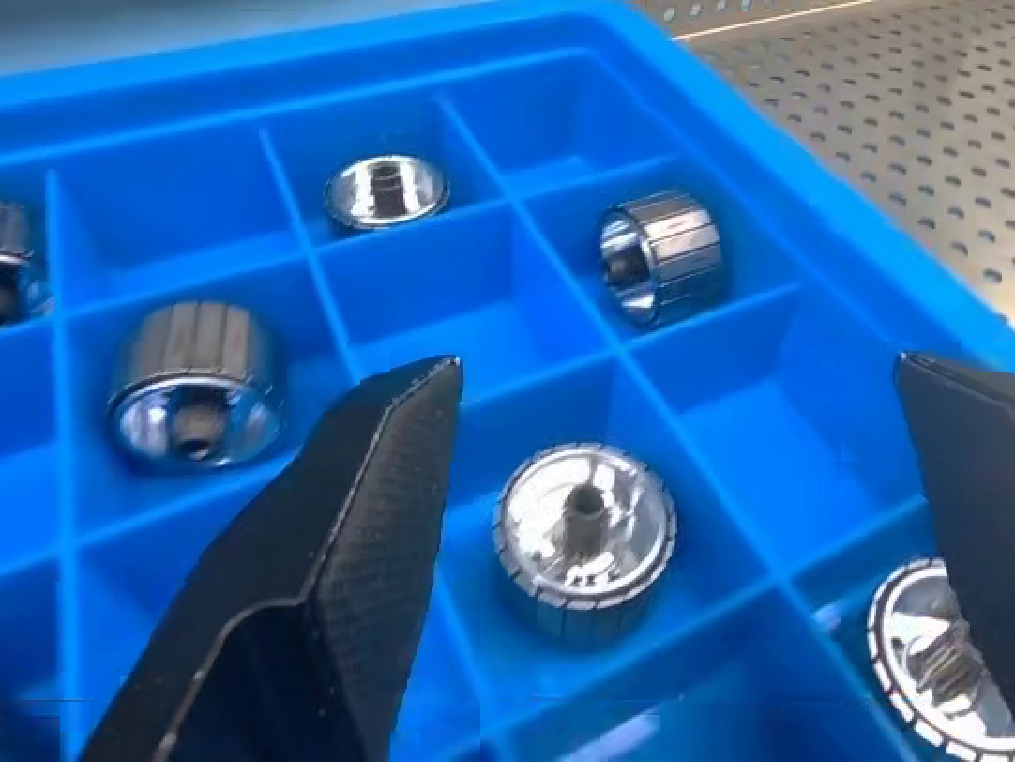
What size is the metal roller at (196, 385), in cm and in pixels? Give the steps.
Physical span: about 3.6 cm
Edge pixels: (196, 303), (196, 470)
Span in pixels = 470 - 303 = 167 px
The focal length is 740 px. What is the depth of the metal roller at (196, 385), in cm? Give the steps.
Distance = focal length * physical span / span in pixels = 740 * 3.6 / 167 = 16.0 cm
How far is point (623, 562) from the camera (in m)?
0.136
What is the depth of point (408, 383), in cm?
8.8
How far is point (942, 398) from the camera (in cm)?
9.1
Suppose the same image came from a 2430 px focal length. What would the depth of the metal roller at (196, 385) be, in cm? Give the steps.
Distance = focal length * physical span / span in pixels = 2430 * 3.6 / 167 = 52.4 cm
